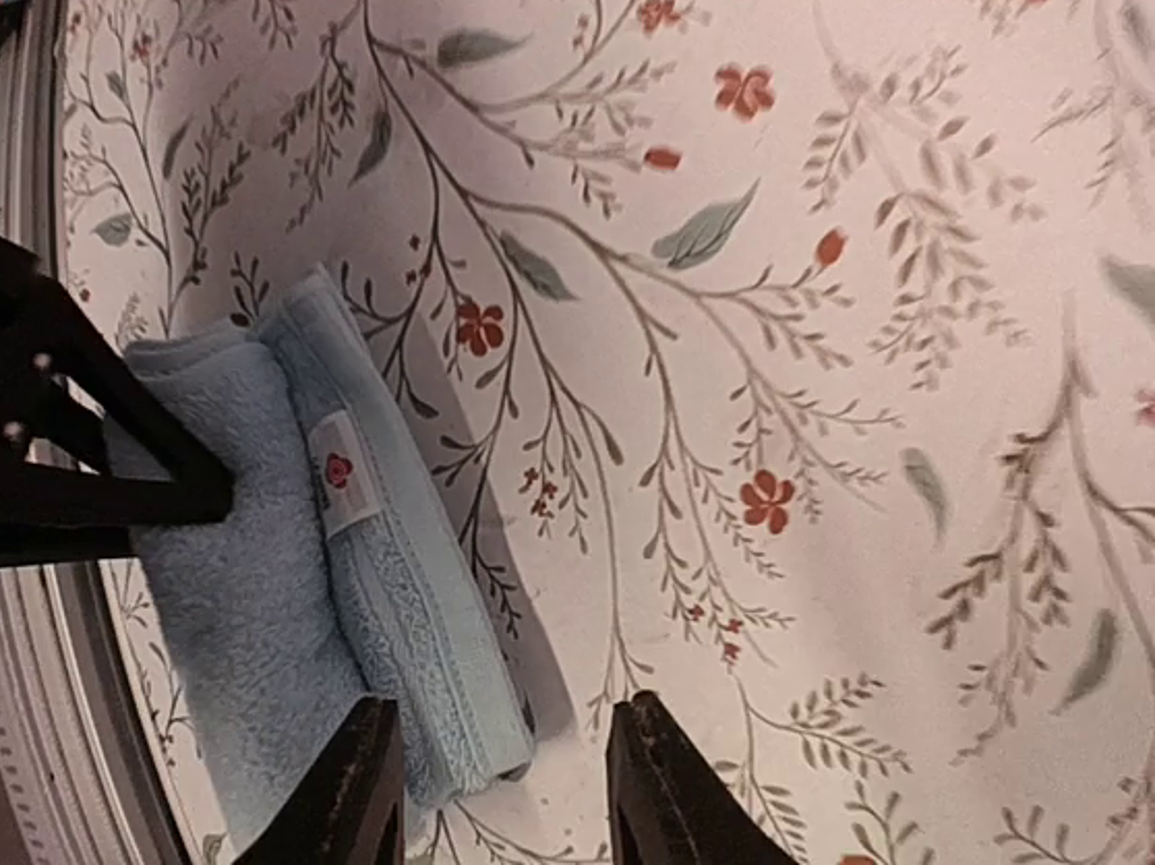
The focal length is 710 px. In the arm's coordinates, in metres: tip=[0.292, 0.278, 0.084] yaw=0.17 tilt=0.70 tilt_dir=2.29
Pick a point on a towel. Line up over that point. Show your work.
Towel: pixel (309, 578)
Going straight down, the gripper lands at: (634, 612)
Error right in the image ~ -0.080 m
Error up in the image ~ 0.009 m
Image right, in the arm's axes = (cos(yaw), sin(yaw)) = (cos(0.17), sin(0.17)) = (0.986, 0.169)
Image up, in the arm's axes = (-sin(yaw), cos(yaw)) = (-0.169, 0.986)
Move = error right * image right + error up * image up = -0.080 * (0.986, 0.169) + 0.009 * (-0.169, 0.986) = (-0.080, -0.005) m
Goal = tip + move = (0.292, 0.278) + (-0.080, -0.005) = (0.212, 0.273) m
Distance to move = sqrt((-0.080)**2 + (-0.005)**2) = 0.080 m
Lined up before the move (within 0.02 m)? 0.080 >= 0.02, so no
